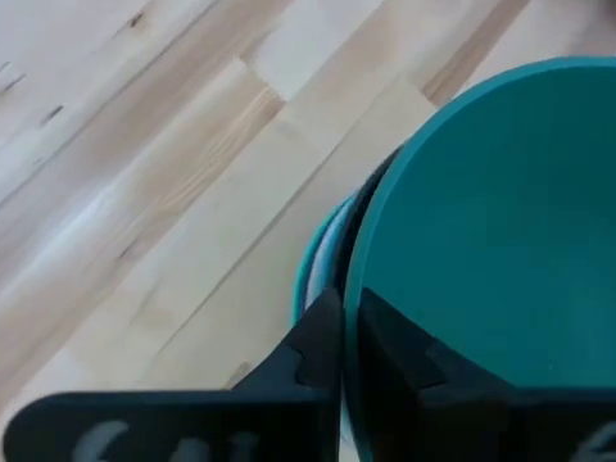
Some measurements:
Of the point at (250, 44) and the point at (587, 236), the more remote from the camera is the point at (250, 44).
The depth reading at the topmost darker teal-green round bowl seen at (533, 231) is 0.149 meters.
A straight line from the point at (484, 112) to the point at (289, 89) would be 0.185 meters long.
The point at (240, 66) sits 0.275 meters from the camera.
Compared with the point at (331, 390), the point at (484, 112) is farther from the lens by 0.061 meters.
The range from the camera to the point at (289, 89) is 0.283 meters.
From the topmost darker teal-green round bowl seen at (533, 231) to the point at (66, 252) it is 0.237 meters.
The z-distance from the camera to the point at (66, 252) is 0.236 meters.
